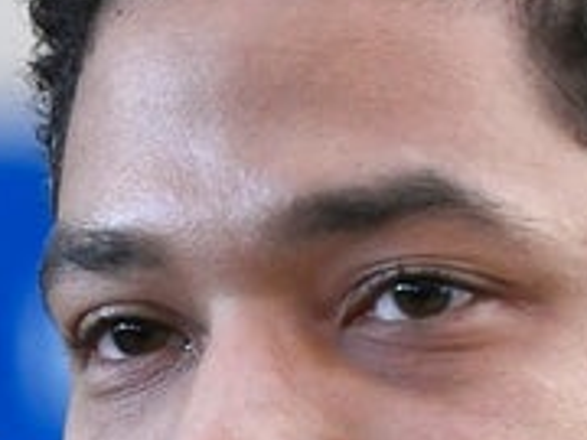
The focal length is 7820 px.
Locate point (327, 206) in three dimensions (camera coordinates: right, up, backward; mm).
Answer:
(19, 7, -4289)

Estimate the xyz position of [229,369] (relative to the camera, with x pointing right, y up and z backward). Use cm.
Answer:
(-3, -8, -428)

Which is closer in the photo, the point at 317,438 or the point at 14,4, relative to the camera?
the point at 317,438

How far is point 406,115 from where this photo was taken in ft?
14.1

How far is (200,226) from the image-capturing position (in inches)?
172

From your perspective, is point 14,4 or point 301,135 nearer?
point 301,135

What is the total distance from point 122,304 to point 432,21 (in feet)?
0.88

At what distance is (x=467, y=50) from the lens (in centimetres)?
435

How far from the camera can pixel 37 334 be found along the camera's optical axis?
38.7ft

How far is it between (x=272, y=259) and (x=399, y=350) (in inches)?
3.7

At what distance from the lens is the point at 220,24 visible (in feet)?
14.6

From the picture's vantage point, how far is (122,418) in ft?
14.7

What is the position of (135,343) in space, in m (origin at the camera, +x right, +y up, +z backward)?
(-0.09, -0.07, -4.50)

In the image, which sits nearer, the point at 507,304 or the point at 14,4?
the point at 507,304

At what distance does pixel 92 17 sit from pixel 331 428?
513mm

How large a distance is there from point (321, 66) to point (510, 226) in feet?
0.46

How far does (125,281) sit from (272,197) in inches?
7.0

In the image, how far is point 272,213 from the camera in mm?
4305

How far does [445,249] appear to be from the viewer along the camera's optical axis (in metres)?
4.30

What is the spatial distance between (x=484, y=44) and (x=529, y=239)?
120mm

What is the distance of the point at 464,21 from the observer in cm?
436
